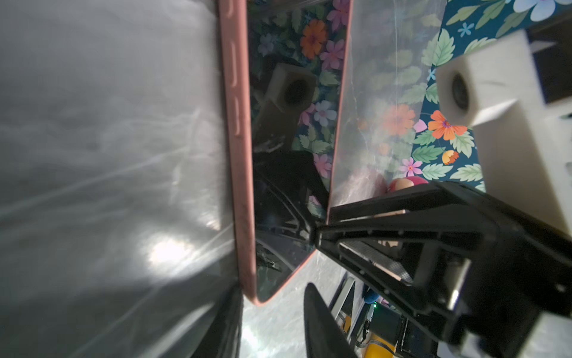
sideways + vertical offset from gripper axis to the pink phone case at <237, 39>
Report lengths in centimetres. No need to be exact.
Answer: left by 1 and up by 10
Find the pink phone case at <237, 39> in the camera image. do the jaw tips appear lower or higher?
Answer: lower
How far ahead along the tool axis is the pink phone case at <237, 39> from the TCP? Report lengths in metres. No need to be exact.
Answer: 0.01
